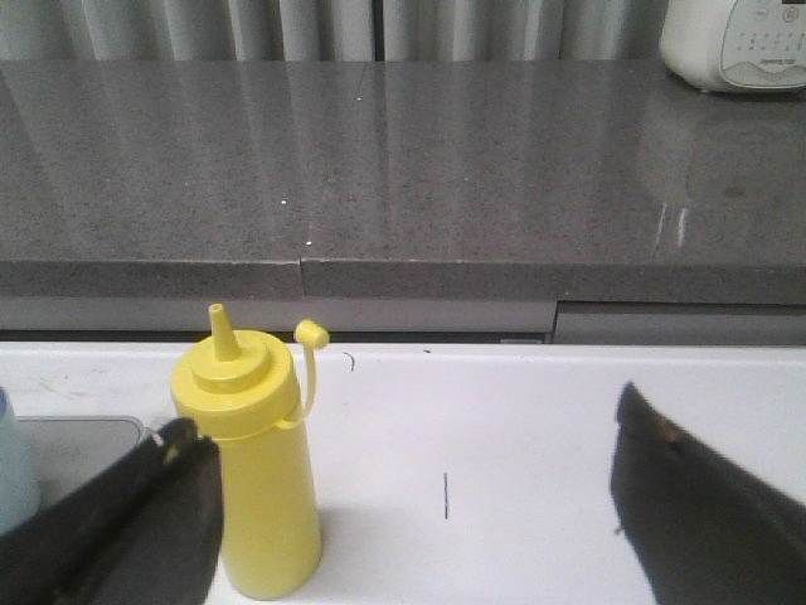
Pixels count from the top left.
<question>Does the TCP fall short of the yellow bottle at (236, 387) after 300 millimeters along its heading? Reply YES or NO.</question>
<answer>NO</answer>
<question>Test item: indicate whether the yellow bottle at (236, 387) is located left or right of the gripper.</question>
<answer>Left</answer>
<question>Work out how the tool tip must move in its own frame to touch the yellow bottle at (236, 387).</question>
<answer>Left: 81 millimeters, down: 76 millimeters, forward: 161 millimeters</answer>
